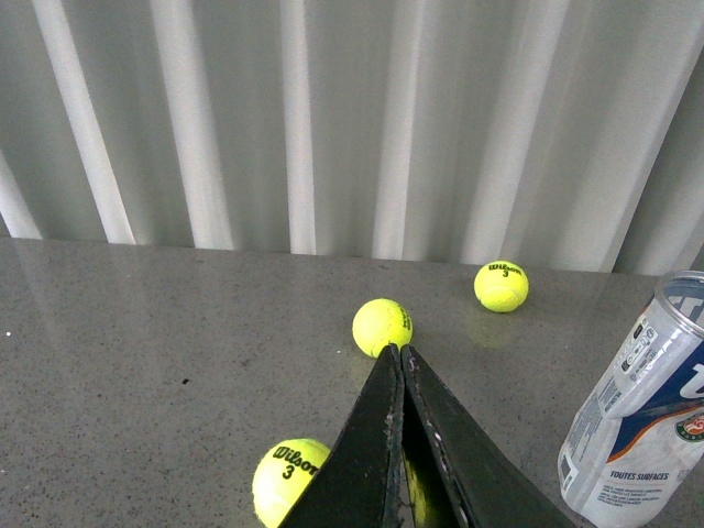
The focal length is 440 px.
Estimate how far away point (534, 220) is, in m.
0.678
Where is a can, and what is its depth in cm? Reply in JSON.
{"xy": [634, 442], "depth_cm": 30.0}
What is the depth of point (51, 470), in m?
0.363
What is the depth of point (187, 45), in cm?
53.6
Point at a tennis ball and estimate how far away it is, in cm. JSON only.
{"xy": [382, 323], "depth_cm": 46.7}
